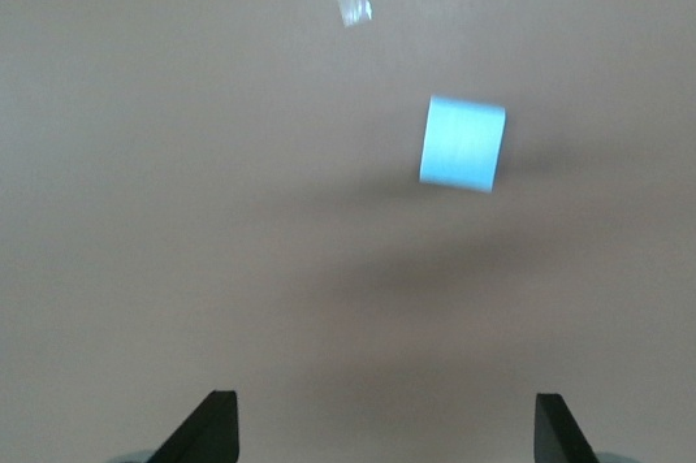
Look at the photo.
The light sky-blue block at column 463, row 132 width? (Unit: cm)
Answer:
6.3 cm
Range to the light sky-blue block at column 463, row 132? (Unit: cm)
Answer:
41.5 cm
